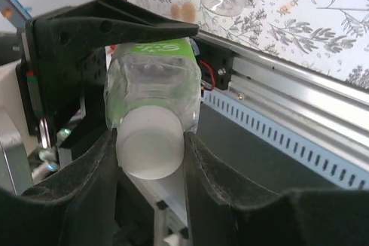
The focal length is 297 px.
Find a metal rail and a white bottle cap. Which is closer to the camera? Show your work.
Metal rail: at (304, 106), depth: about 38.6 cm
White bottle cap: at (150, 142), depth: about 13.4 cm
Depths: 13.4 < 38.6
Closer to the camera: white bottle cap
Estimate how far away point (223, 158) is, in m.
0.56
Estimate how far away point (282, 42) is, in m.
0.39
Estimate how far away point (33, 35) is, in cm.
15.9
